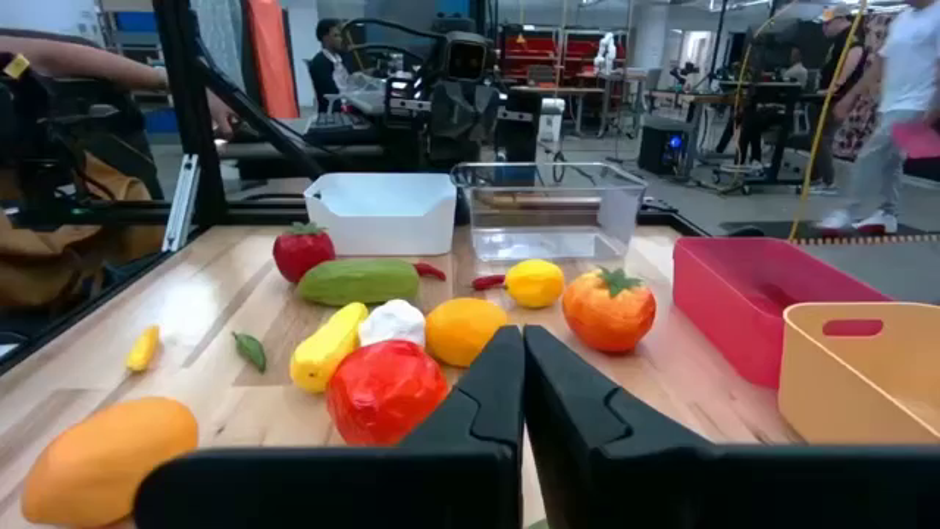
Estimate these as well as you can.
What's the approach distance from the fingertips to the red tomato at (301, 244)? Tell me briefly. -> About 0.388 meters along the axis.
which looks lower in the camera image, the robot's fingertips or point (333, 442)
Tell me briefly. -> In the camera image, point (333, 442) appears lower than the robot's fingertips.
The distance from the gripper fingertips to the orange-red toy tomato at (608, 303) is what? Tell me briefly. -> approx 0.309 meters
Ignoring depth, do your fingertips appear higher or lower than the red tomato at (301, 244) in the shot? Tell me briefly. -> In the shot, the fingertips appear lower than the red tomato at (301, 244).
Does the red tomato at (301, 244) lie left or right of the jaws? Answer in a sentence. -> It's left for the red tomato at (301, 244).
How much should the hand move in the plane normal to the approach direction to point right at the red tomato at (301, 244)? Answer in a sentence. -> It's 0.199 meters left and 0.099 meters down.
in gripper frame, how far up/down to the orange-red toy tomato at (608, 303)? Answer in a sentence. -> It's 0.113 meters down in the gripper's frame.
